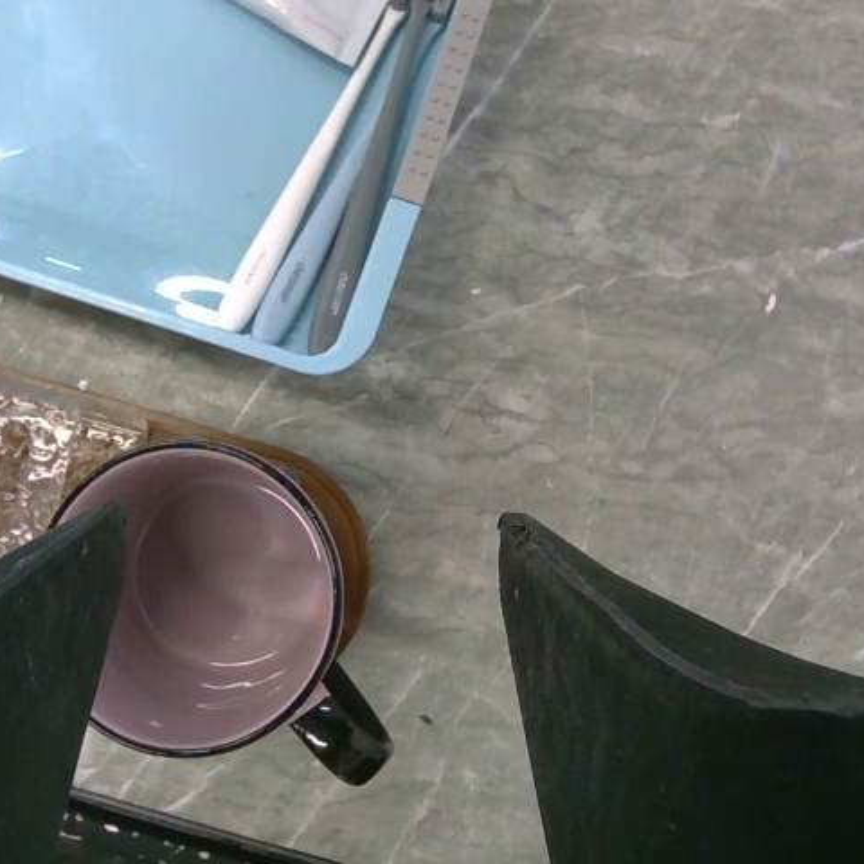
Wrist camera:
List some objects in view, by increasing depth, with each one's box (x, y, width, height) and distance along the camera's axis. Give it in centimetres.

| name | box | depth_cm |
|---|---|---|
| purple mug | [56, 441, 336, 344] | 29.8 |
| dark gray toothbrush | [308, 0, 144, 355] | 33.0 |
| white toothbrush | [216, 7, 189, 326] | 33.2 |
| blue toothbrush | [250, 38, 186, 306] | 33.3 |

